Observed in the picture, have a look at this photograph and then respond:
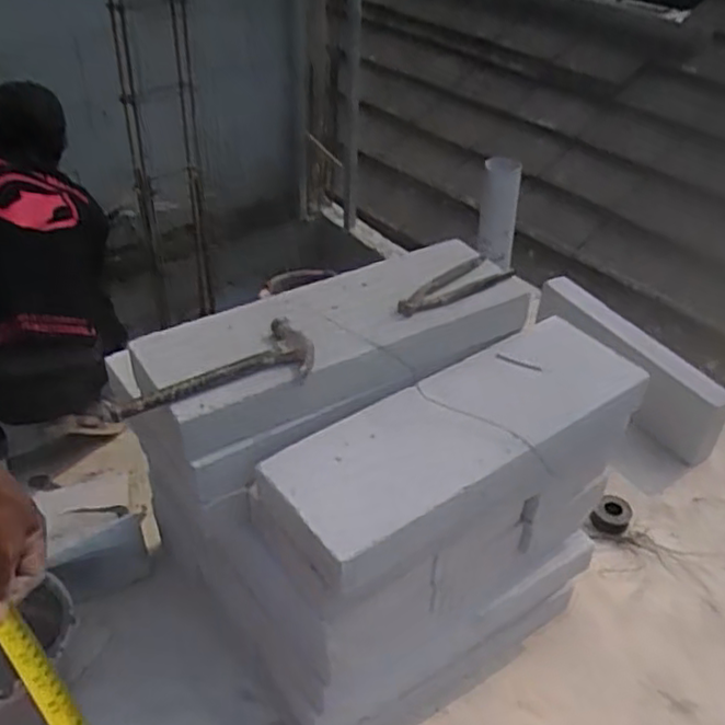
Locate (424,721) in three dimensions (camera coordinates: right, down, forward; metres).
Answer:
(0.109, 0.634, 1.325)

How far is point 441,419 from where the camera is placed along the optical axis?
1.07 metres

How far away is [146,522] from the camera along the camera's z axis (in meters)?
1.65

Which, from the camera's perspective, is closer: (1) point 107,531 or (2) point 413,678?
(2) point 413,678

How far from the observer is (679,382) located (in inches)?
69.55

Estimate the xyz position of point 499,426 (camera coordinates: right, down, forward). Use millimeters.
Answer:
(195, 91, 1063)

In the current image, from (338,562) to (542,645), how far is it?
72.2cm

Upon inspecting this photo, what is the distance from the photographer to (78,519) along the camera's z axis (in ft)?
5.09

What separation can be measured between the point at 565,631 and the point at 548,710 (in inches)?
6.38

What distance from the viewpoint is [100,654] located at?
1.41 metres

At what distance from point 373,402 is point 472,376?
166 mm

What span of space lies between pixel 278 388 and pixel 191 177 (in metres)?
0.89

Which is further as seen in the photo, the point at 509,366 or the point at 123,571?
the point at 123,571

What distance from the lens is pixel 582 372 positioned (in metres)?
1.15

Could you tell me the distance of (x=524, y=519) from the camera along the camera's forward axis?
119.8 cm

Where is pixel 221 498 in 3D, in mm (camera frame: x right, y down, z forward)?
(-199, 192, 1058)

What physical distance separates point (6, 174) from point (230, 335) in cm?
92.9

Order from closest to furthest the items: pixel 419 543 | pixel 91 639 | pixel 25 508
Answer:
pixel 25 508, pixel 419 543, pixel 91 639

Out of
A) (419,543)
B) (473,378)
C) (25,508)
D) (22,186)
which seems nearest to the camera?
(25,508)

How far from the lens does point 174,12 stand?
5.191 ft

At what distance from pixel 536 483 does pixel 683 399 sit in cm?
85.3

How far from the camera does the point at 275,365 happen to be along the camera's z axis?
1.02m
